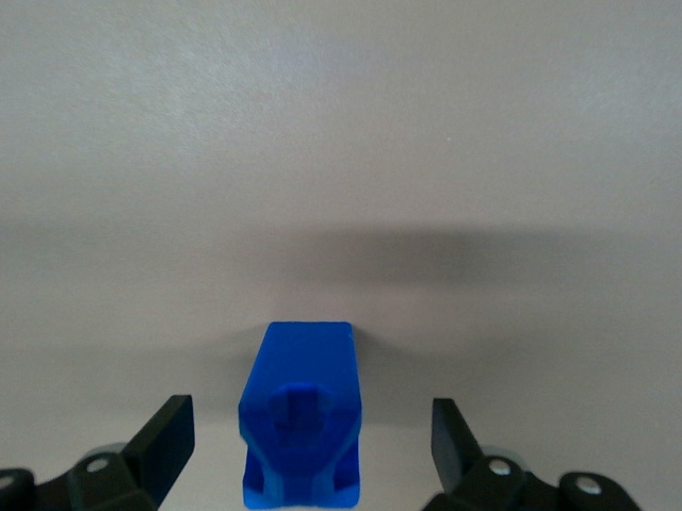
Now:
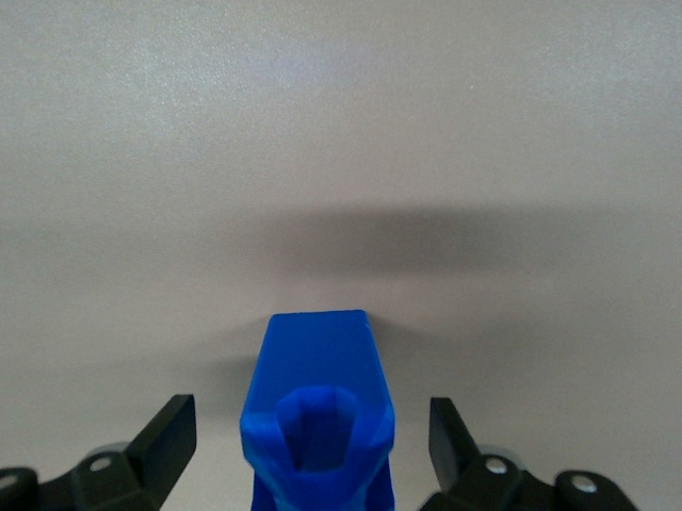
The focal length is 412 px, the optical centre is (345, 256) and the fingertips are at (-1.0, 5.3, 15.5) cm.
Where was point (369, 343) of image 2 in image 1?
[350, 350]
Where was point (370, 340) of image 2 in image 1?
[351, 348]
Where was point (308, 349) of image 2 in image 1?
[298, 353]
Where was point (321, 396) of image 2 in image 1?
[305, 391]
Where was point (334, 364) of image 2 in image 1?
[318, 366]
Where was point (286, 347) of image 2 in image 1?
[279, 350]
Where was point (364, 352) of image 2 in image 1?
[346, 358]
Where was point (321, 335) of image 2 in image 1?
[310, 342]
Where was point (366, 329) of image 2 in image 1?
[349, 339]
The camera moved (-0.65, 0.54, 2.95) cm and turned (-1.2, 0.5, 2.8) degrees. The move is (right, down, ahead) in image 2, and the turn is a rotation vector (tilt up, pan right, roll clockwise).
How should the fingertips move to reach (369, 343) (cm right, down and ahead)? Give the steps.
Same point in image 1: (350, 350)
Lens distortion: small
Corrected for the turn = (350, 350) rotated by (1.2, -0.5, -2.8) degrees = (351, 341)
Parallax in x = 351 - 369 = -18 px
Pixels from centre = 351 - 345 = 6 px
Depth = (focal length * move right - pixels from centre * move ahead) / parallax = (412 * (-0.65) - 6 * 2.95) / (-18) = (-267.8 - 17.7) / (-18) = -285.5 / (-18) = 15.9 cm
Right of the camera = (x - centre x) * depth / focal length = (369 - 345) * 15.9 / 412 = 0.9 cm
Down from the camera = (y - centre y) * depth / focal length = (343 - 256) * 15.9 / 412 = 3.4 cm
Offset = (right, down, depth) - fingertips = (0.9, 3.4, 15.9) - (-1.0, 5.3, 15.5) = (1.9, -1.9, 0.4) cm
Would closing now pinch that exact spot? no
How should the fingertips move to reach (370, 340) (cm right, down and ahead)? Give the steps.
Same point in image 1: (351, 348)
Lens distortion: small
Corrected for the turn = (351, 348) rotated by (1.2, -0.5, -2.8) degrees = (352, 339)
Parallax in x = 352 - 370 = -18 px
Pixels from centre = 352 - 345 = 7 px
Depth = (focal length * move right - pixels from centre * move ahead) / parallax = (412 * (-0.65) - 7 * 2.95) / (-18) = (-267.8 - 20.65) / (-18) = -288.45 / (-18) = 16.0 cm
Right of the camera = (x - centre x) * depth / focal length = (370 - 345) * 16.0 / 412 = 1.0 cm
Down from the camera = (y - centre y) * depth / focal length = (340 - 256) * 16.0 / 412 = 3.3 cm
Offset = (right, down, depth) - fingertips = (1.0, 3.3, 16.0) - (-1.0, 5.3, 15.5) = (2.0, -2.0, 0.5) cm
Would closing now pinch that exact spot? no
